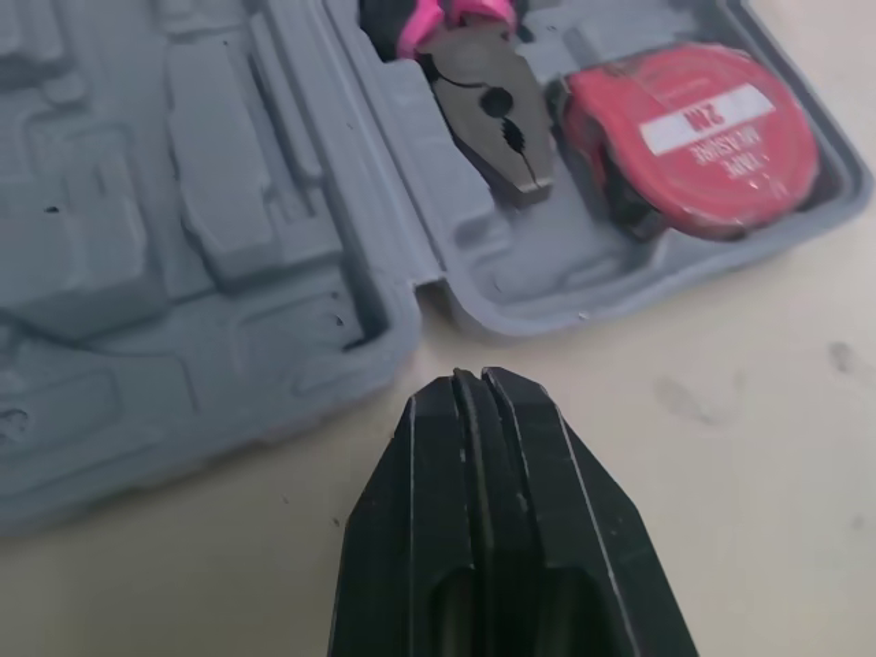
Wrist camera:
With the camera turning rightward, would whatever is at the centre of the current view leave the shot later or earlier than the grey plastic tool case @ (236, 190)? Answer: later
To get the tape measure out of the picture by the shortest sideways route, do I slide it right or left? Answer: right
